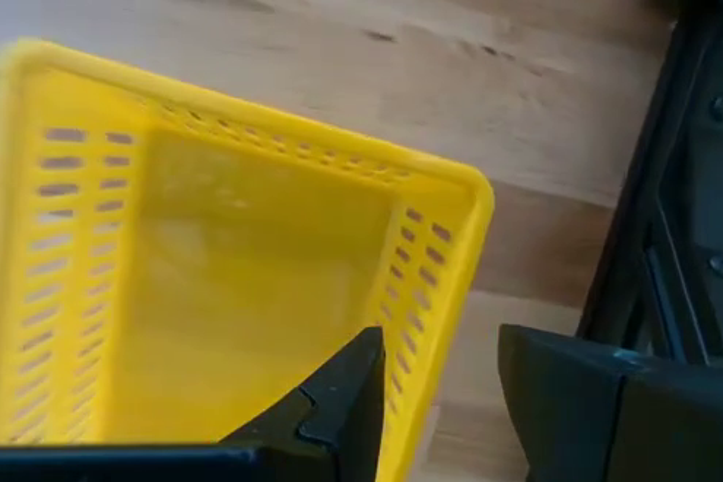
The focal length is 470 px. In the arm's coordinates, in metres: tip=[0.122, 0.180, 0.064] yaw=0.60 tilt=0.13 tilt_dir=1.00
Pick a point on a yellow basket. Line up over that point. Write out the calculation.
Yellow basket: at (211, 231)
Where the gripper would land: (407, 256)
Offset right in the picture: about -0.072 m
Offset up in the picture: about 0.009 m
Picture right, in the arm's axes = (cos(yaw), sin(yaw)) = (cos(0.60), sin(0.60)) = (0.825, 0.565)
Picture up, in the arm's axes = (-sin(yaw), cos(yaw)) = (-0.565, 0.825)
Move = offset right * picture right + offset up * picture up = -0.072 * (0.825, 0.565) + 0.009 * (-0.565, 0.825) = (-0.064, -0.033) m
New position = tip + move = (0.122, 0.180) + (-0.064, -0.033) = (0.058, 0.147) m
Length of the move = sqrt((-0.064)^2 + (-0.033)^2) = 0.072 m
Lined up to begin with (within 0.02 m)? 0.072 >= 0.02, so no
